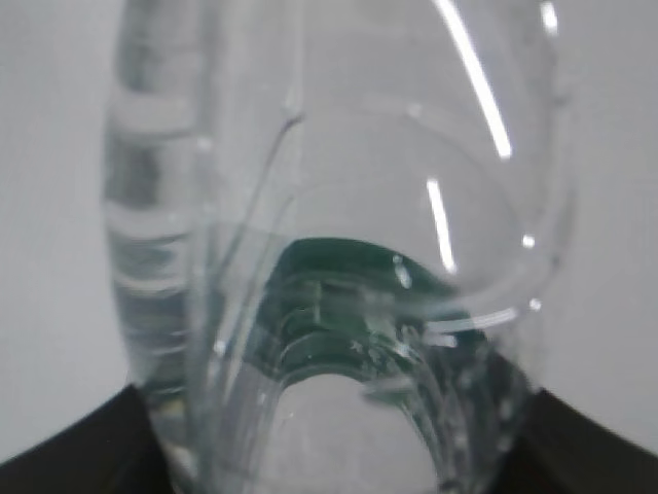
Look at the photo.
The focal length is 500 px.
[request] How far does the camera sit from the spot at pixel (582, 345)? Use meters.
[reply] about 0.215 meters
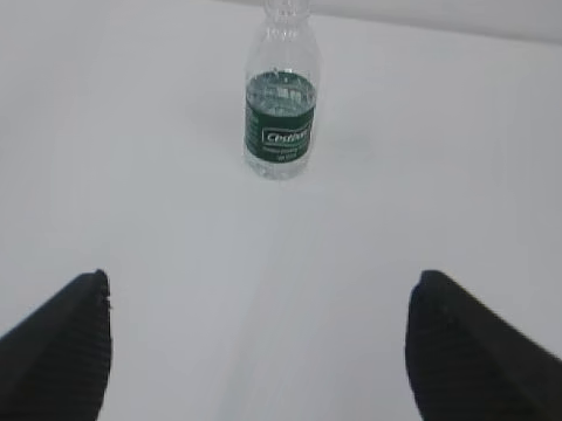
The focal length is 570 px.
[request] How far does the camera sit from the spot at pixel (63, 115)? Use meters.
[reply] about 0.542 meters
